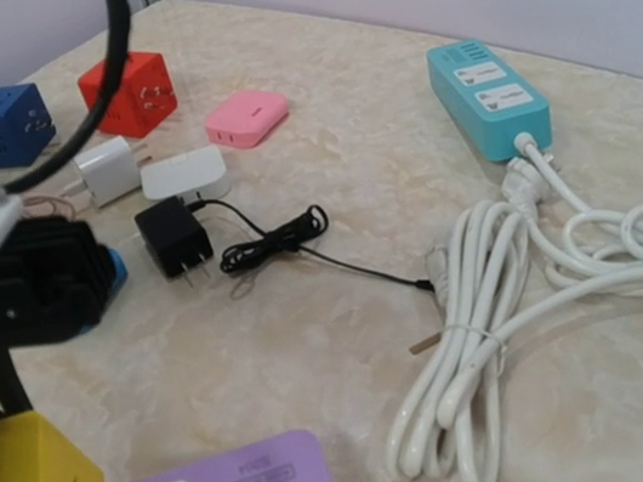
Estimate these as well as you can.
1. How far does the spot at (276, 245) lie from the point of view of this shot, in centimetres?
The spot at (276, 245) has a depth from the camera of 39.6 cm.
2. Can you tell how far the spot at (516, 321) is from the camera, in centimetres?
In this image, the depth of the spot at (516, 321) is roughly 30.3 cm.
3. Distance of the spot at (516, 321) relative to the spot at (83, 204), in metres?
From the spot at (83, 204) to the spot at (516, 321) it is 0.351 m.
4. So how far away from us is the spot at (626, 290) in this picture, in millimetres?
Relative to the camera, the spot at (626, 290) sits at a depth of 327 mm.
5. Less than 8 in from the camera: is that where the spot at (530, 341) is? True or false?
False.
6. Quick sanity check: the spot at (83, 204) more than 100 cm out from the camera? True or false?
False.
